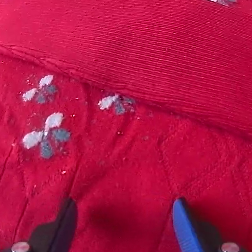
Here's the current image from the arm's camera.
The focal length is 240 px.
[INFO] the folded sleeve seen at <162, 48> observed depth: 6.2 inches
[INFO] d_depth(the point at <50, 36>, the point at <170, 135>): 1.2 inches
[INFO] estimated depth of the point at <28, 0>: 7.6 inches
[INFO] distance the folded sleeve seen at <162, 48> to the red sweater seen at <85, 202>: 4.5 inches
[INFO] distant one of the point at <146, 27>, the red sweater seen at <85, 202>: the point at <146, 27>
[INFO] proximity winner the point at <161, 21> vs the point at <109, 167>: the point at <109, 167>
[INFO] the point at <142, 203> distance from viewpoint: 5.0 inches
